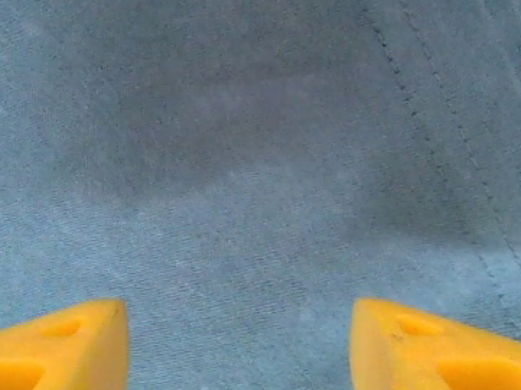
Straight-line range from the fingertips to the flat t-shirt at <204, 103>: 4.2 cm.
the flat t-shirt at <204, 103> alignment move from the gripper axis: 0.7 cm to the left / 2.5 cm up.
